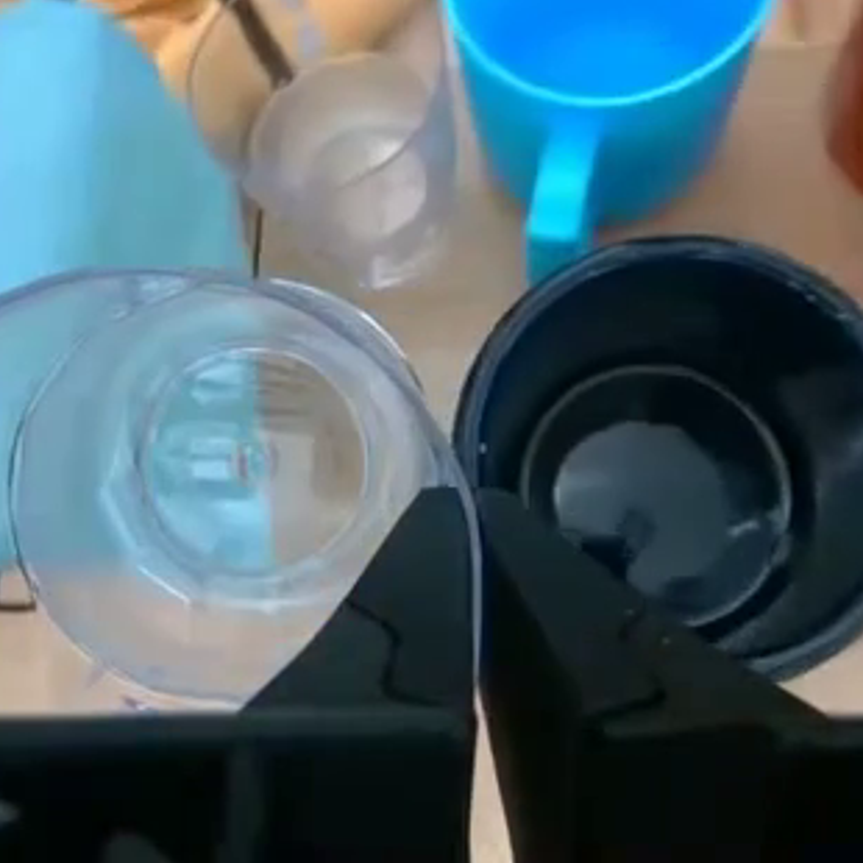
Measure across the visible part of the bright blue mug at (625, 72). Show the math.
Real span ≈ 7.0 cm
Edges: (463, 72), (741, 72)
Span in pixels = 741 - 463 = 278 px
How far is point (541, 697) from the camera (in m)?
0.074
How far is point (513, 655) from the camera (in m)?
0.083
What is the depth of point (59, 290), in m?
0.126
